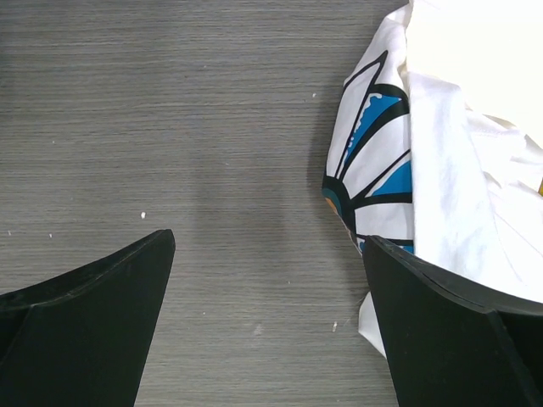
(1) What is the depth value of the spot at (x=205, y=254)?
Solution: Approx. 277 millimetres.
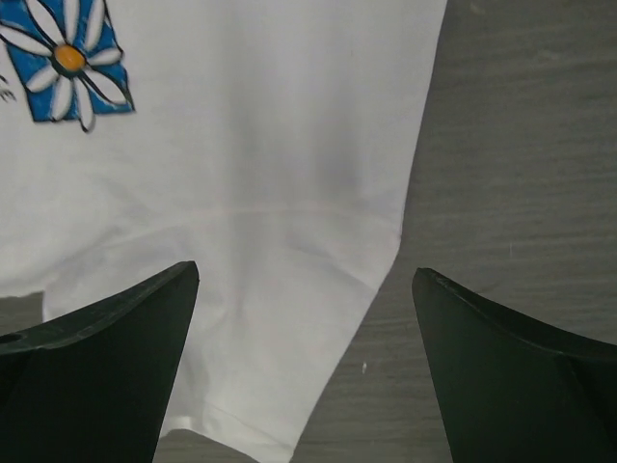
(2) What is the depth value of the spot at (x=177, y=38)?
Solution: Approx. 219 millimetres.
